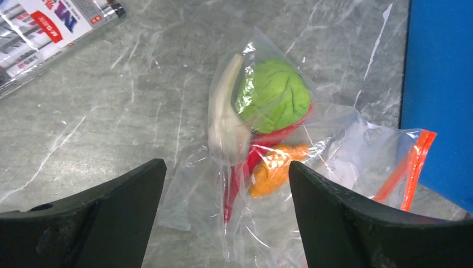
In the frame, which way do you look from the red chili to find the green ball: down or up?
Up.
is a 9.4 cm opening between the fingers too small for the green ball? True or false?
False.
